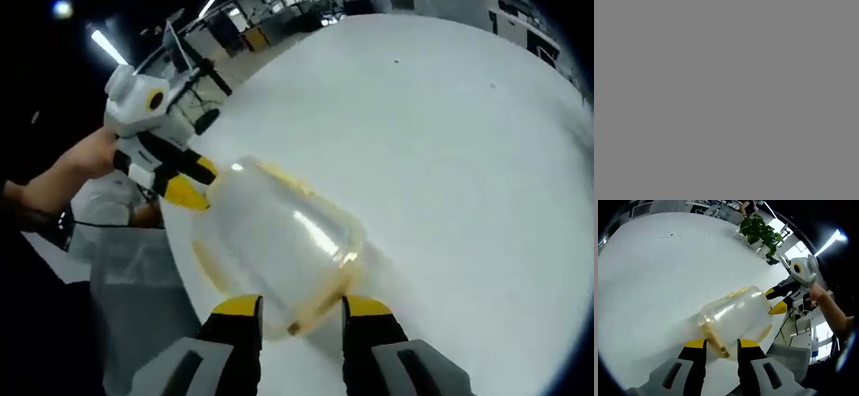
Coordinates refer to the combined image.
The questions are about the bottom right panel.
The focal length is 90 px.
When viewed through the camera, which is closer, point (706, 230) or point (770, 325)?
point (770, 325)

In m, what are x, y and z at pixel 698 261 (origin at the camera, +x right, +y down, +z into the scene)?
(-0.087, -0.120, 0.253)

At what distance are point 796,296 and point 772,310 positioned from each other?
0.075 meters

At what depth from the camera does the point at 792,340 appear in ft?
6.682

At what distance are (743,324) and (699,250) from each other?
0.964 feet

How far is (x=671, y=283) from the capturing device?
179 millimetres

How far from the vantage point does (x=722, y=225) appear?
1.915ft

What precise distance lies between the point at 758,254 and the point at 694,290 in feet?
2.072

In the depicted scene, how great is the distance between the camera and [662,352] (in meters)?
0.110

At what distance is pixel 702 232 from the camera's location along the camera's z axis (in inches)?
14.07

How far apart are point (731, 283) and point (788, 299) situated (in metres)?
0.186

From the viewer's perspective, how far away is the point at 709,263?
27.4cm

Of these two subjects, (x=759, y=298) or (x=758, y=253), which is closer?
(x=759, y=298)

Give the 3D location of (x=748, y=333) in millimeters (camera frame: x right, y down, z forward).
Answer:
(38, 60, 139)

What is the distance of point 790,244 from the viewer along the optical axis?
3.131 metres

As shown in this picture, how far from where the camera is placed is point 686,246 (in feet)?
0.831
